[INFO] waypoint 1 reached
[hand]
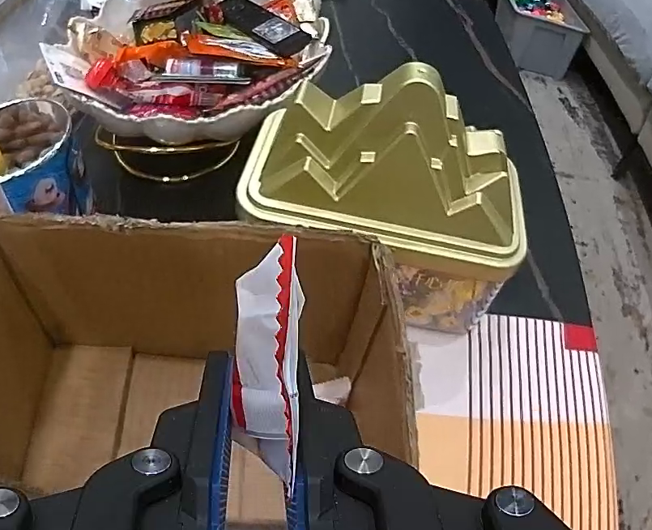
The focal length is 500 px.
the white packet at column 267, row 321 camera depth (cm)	11.1
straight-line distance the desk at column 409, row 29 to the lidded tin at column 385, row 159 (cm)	53.4
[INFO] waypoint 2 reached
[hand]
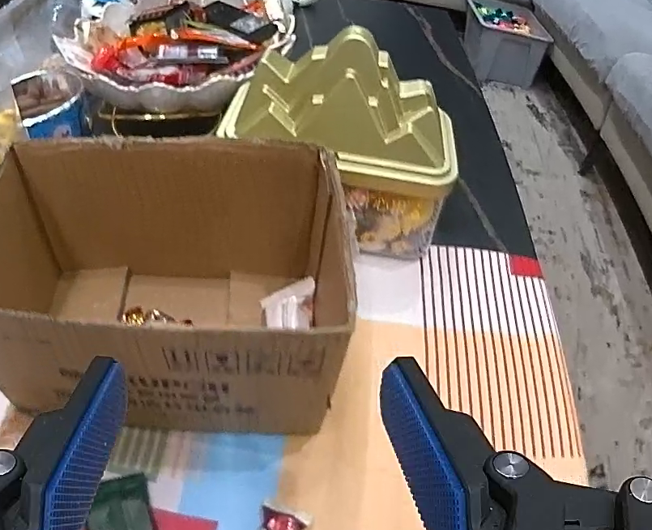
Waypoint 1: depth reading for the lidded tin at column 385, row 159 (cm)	30.6
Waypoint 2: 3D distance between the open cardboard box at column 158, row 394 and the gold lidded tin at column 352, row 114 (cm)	25.6
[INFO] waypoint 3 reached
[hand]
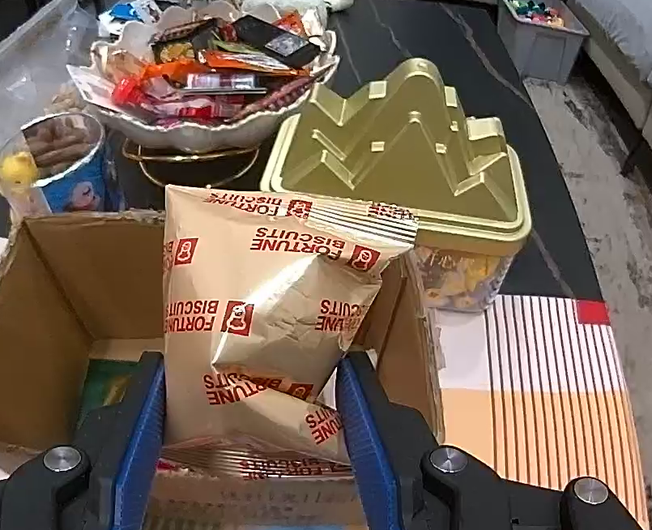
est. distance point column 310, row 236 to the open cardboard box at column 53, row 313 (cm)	27.3
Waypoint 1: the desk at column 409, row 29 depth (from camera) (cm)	73.1
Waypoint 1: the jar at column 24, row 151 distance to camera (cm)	34.6
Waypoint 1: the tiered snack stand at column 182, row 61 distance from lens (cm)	39.8
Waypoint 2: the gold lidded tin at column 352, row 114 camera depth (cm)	38.8
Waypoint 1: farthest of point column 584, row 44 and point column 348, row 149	point column 584, row 44
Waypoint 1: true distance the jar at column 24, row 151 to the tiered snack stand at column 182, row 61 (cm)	15.8
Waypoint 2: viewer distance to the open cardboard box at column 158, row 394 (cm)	28.4
